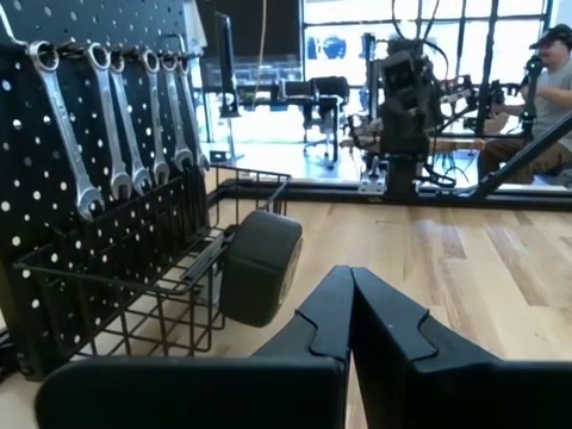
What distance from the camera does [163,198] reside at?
46.0cm

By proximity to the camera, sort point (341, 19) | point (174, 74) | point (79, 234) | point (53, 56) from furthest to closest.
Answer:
point (341, 19) → point (174, 74) → point (79, 234) → point (53, 56)

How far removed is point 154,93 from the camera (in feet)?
1.41

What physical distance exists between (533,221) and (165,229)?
500 mm

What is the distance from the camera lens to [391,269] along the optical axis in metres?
0.42

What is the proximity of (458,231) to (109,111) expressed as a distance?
1.421 feet

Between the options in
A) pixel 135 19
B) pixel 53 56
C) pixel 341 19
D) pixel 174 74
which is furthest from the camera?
pixel 341 19

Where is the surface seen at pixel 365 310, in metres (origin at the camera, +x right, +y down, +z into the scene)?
(0.017, 0.020, 0.081)

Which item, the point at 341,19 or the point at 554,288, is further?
the point at 341,19

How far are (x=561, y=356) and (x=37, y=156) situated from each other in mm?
430

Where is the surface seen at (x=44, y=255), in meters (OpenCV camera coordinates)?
(-0.183, 0.031, 0.306)

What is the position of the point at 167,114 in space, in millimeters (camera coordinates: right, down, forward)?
(-137, -116, 462)

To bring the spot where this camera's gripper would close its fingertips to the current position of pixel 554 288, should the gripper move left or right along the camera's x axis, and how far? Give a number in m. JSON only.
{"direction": "right", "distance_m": 0.255}

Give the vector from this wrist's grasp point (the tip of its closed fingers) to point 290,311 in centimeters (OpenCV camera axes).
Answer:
(-1.4, 7.2, 25.7)

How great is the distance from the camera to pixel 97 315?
1.146 ft

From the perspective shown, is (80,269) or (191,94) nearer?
(80,269)

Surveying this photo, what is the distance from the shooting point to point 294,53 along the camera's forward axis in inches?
156.16

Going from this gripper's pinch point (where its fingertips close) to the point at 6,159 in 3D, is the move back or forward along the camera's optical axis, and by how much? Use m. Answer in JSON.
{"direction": "forward", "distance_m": 0.165}

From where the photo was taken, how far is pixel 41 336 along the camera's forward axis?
0.30 meters

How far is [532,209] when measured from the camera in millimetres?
613

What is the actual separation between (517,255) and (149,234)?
0.42 meters

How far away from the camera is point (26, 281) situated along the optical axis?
0.29 metres

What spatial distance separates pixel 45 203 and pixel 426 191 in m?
0.58

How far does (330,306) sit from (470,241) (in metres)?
0.46

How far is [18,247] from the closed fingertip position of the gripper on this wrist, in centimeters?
27.3

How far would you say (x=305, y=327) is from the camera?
0.228ft

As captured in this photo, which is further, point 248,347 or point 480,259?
point 480,259
